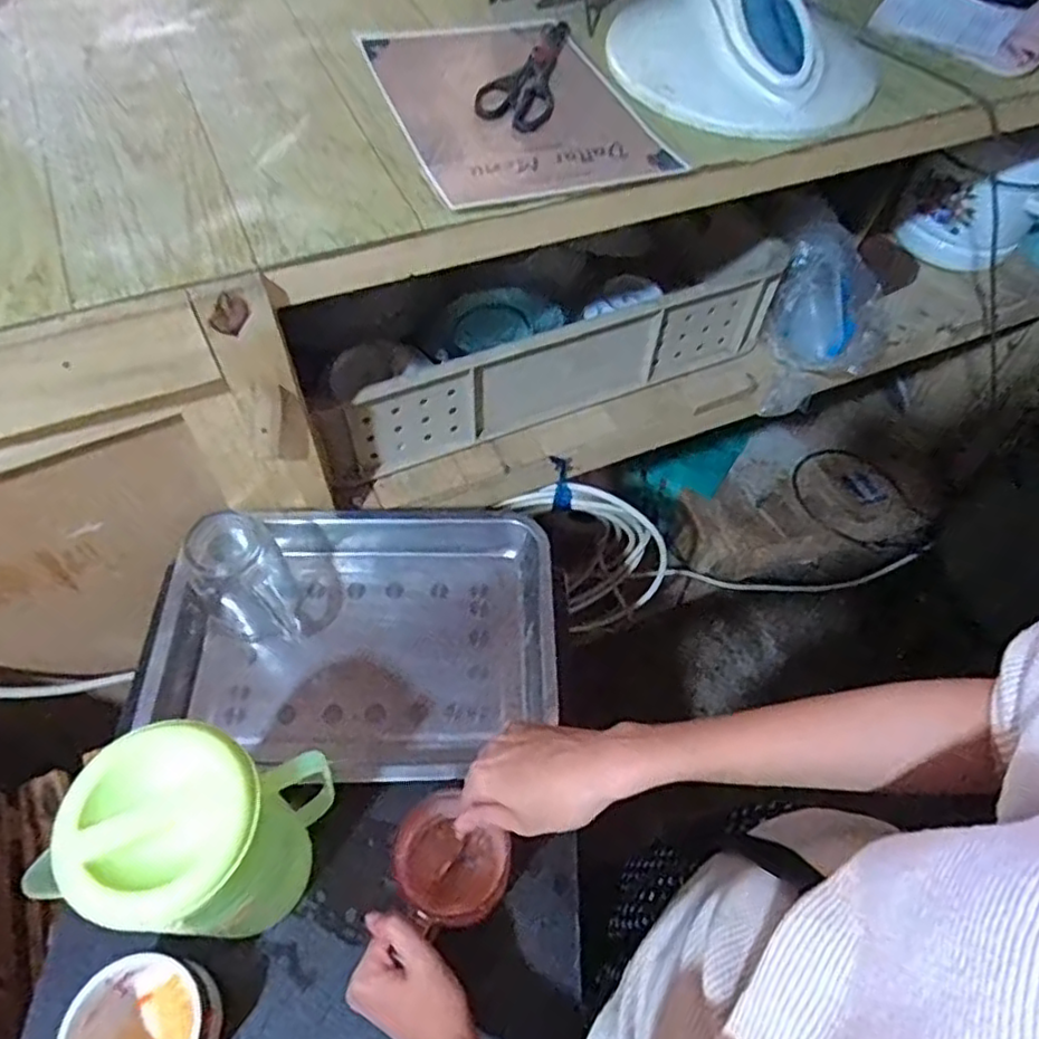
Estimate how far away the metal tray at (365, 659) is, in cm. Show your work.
Edges: (143, 650), (557, 645)
Physical span across the view ≈ 38.2 cm
Span in pixels = √((557 - 143)² + (650 - 645)²) = 414 px
Focal length ≈ 730 px
Distance from the camera = focal length · physical span / span in pixels = 730 · 38.2 / 414 = 67.4 cm
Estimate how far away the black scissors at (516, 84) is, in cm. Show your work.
Edges: (476, 115), (569, 28)
Physical span across the view ≈ 12.5 cm
Span in pixels = √((569 - 476)² + (115 - 28)²) = 127 px
Distance from the camera = focal length · physical span / span in pixels = 730 · 12.5 / 127 = 71.9 cm
